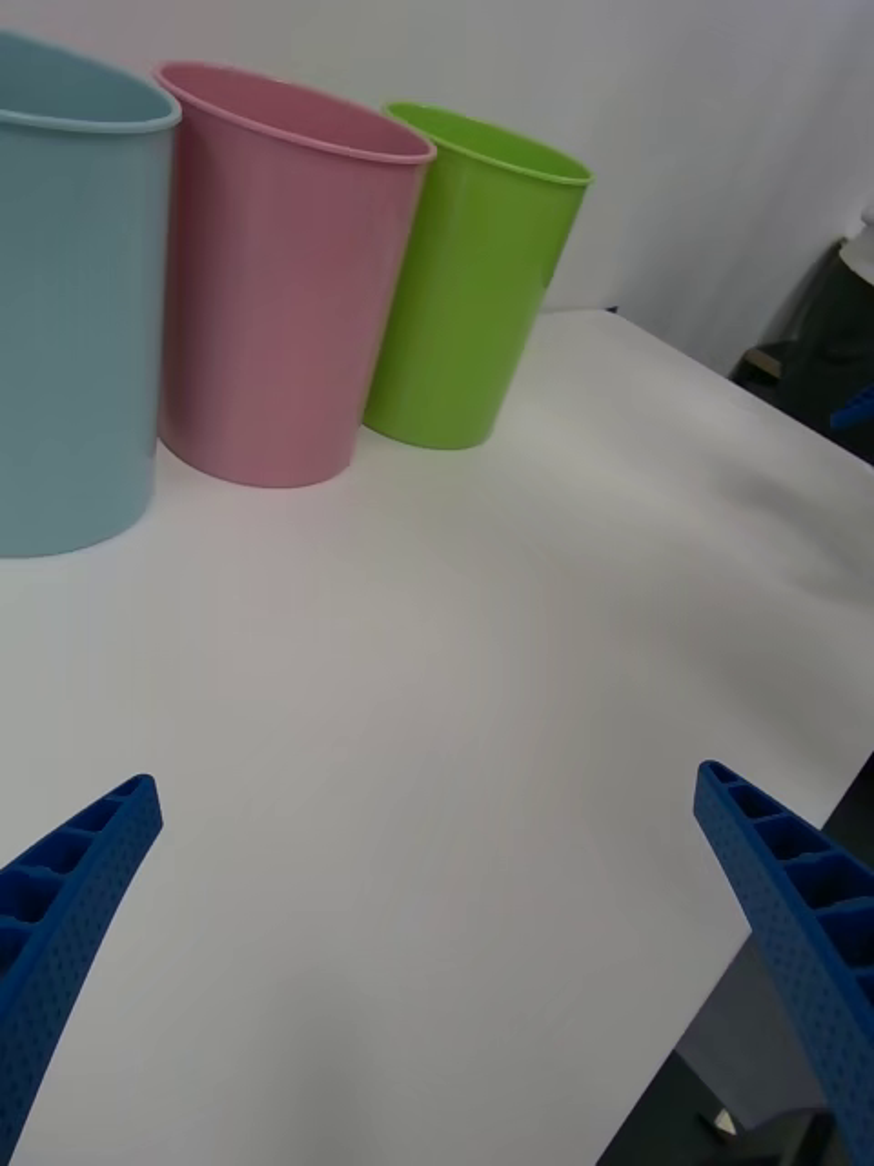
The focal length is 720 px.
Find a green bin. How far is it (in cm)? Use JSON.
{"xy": [487, 232], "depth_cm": 49.4}
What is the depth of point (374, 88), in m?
0.604
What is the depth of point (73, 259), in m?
0.312
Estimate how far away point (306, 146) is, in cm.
36.2
